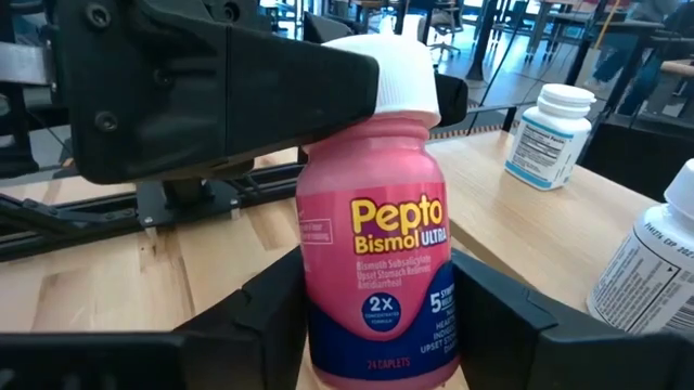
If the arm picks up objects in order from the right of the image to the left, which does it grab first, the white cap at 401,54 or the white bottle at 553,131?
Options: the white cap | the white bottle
the white bottle
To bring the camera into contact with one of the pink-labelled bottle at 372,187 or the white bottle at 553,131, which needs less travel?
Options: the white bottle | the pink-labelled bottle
the pink-labelled bottle
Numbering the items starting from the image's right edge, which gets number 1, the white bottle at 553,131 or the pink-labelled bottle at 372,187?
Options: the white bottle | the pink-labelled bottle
the white bottle
